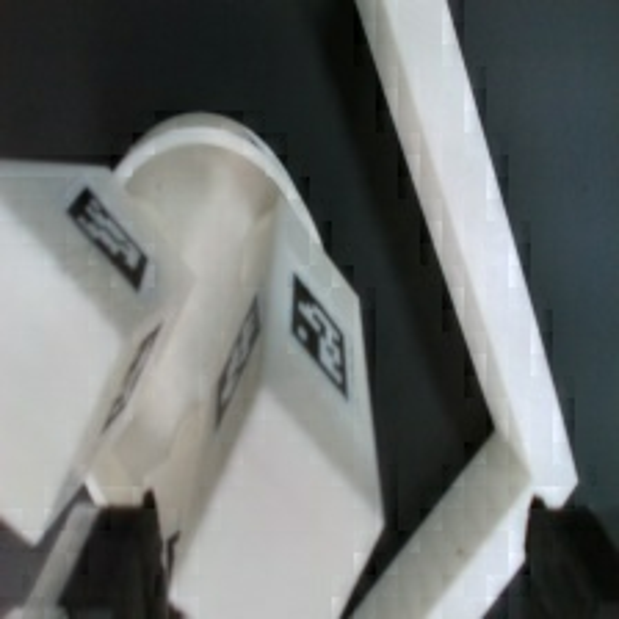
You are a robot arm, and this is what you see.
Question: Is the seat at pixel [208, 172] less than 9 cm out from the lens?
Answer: No

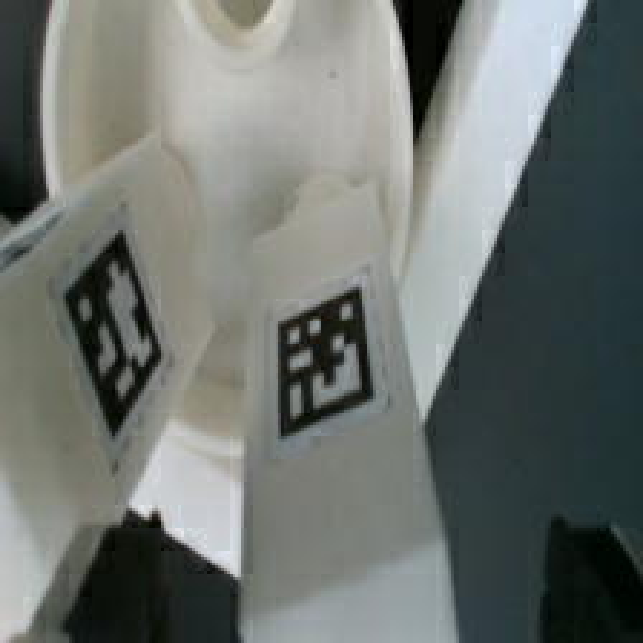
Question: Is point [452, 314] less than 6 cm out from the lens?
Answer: No

